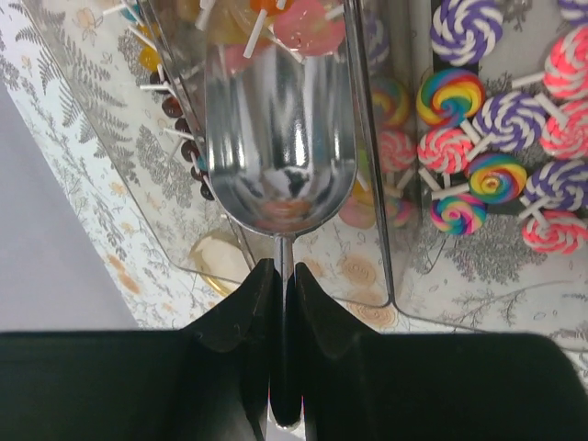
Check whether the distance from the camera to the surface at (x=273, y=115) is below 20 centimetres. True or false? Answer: True
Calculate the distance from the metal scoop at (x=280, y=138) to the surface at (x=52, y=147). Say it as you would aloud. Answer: Thirty-four centimetres
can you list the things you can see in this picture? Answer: there's a metal scoop, clear plastic bins, swirl lollipops, other candies on sticks, a patterned cloth and dark gripper fingers.
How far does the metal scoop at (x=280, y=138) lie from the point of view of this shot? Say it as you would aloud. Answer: Thirteen centimetres
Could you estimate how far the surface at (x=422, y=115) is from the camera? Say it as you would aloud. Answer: Seventeen centimetres
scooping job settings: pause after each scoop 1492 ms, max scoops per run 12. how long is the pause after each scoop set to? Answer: 1492 ms
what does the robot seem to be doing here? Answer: it's using a metal scoop to pick up candy from a clear container.
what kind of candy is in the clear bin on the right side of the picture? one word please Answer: lollipops
